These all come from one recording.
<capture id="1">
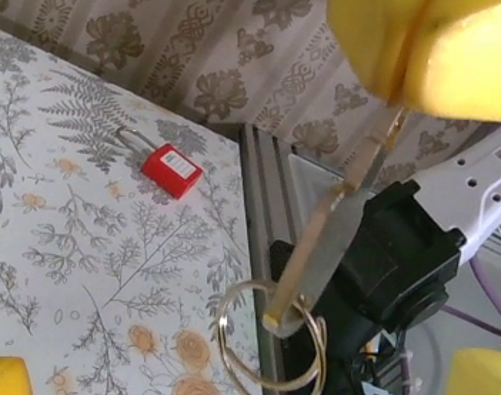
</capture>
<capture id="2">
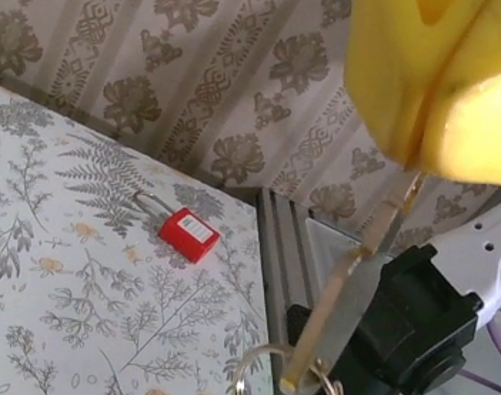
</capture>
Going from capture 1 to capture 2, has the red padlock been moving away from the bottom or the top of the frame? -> the top
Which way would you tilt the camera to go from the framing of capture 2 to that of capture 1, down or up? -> down
